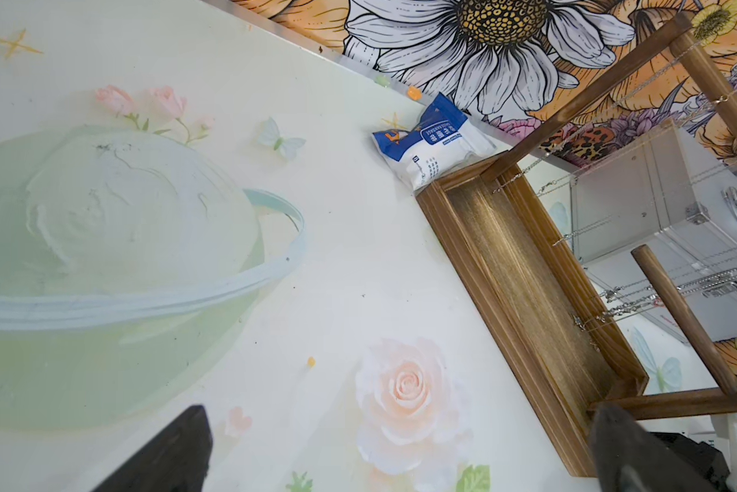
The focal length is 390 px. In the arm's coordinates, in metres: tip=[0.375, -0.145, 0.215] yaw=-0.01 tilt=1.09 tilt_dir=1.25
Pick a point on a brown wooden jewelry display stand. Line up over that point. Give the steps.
Brown wooden jewelry display stand: pixel (574, 362)
Spot straight below the gripper: (240, 445)
Offset right in the image ≈ 0.348 m
Offset up in the image ≈ 0.079 m
Image right, in the arm's axes = (cos(yaw), sin(yaw)) = (cos(-0.01), sin(-0.01)) = (1.000, -0.010)
Image up, in the arm's axes = (-sin(yaw), cos(yaw)) = (0.010, 1.000)
Move = offset right × image right + offset up × image up = 0.348 × (1.000, -0.010) + 0.079 × (0.010, 1.000) = (0.349, 0.076) m
New position = tip + move = (0.375, -0.145) + (0.349, 0.076) = (0.724, -0.069) m
Distance to move = √(0.349² + 0.076²) = 0.357 m
Lined up to begin with (within 0.02 m)? 0.357 ≥ 0.02, so no
